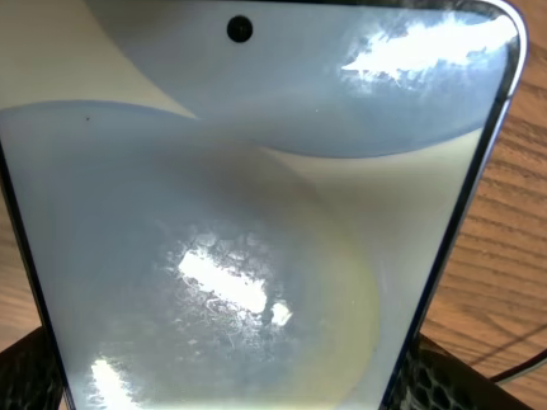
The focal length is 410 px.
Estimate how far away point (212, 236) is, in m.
0.067
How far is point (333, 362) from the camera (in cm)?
8.2
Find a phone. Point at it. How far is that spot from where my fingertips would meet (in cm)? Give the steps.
Where the fingertips would meet: pixel (231, 351), depth ≈ 9.5 cm
Phone: pixel (241, 128), depth ≈ 5.8 cm
Ahead = object depth − fingertip depth = 5.8 − 9.5 = -3.7 cm
Right of the fingertips ≈ 0.2 cm
Down from the fingertips ≈ -4.4 cm
Total distance = √(ahead² + right² + down²) = √((-3.7)² + 0.2² + (-4.4)²) = 5.8 cm
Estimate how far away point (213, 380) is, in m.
0.085
